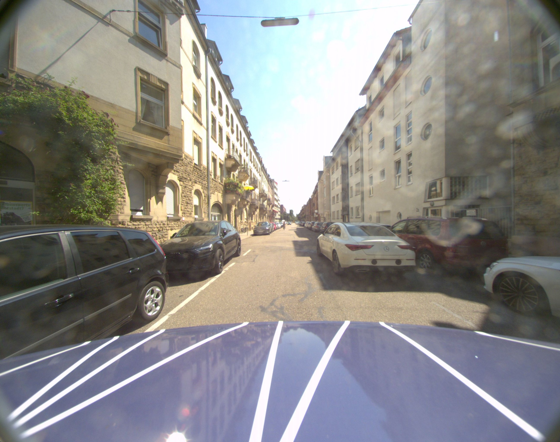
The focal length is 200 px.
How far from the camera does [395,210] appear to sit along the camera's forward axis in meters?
15.5

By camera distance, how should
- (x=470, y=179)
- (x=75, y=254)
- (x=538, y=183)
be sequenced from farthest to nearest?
(x=470, y=179) > (x=538, y=183) > (x=75, y=254)

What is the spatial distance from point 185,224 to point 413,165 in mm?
15397

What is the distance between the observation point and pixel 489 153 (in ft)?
34.0

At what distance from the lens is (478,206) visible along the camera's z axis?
10.4 m

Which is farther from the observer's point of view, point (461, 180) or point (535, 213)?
point (461, 180)

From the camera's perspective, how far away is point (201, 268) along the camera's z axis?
16.9ft

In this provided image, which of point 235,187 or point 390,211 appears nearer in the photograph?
point 390,211

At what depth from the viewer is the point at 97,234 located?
680cm

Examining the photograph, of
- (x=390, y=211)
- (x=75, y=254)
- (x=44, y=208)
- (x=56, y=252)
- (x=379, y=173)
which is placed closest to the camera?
(x=56, y=252)

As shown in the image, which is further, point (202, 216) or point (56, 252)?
point (202, 216)

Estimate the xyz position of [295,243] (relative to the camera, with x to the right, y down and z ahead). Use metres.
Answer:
(1.00, 1.40, 13.66)

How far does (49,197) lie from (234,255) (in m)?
6.04

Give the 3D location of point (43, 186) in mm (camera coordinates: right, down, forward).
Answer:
(-7256, -1118, 5998)

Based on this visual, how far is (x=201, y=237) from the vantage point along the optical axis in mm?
7367

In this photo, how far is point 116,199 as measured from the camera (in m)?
7.45

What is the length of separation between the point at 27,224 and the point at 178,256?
505cm

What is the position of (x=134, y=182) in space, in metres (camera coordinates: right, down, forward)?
(-6.48, -1.82, 8.70)

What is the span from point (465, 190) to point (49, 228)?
57.4ft

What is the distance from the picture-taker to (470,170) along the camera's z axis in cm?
1040

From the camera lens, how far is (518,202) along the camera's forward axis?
7.23 meters

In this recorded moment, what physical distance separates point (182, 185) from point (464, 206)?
52.4 feet

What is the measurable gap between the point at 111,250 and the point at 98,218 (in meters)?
5.92
